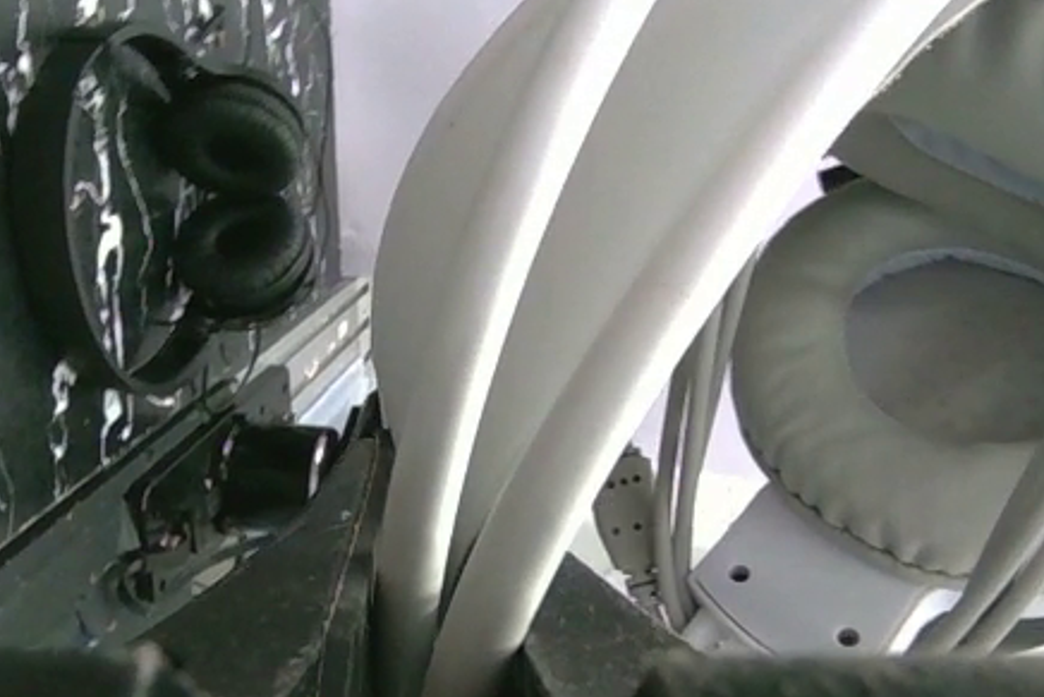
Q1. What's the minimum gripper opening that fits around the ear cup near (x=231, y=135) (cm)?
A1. 6.7 cm.

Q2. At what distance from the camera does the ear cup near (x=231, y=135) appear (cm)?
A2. 48.8 cm.

